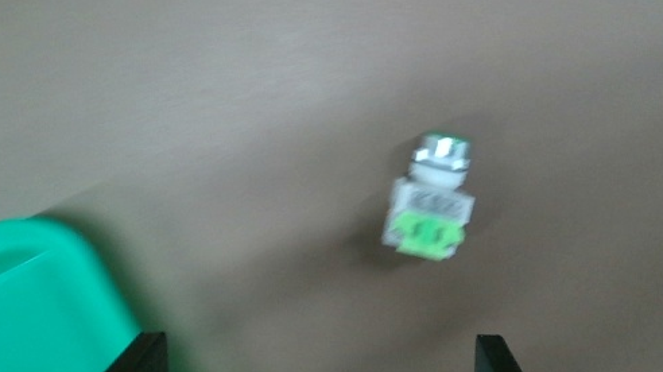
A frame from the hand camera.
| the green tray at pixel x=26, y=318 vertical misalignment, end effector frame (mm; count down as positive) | 42 |
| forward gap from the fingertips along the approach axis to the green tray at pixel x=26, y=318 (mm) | 117 |
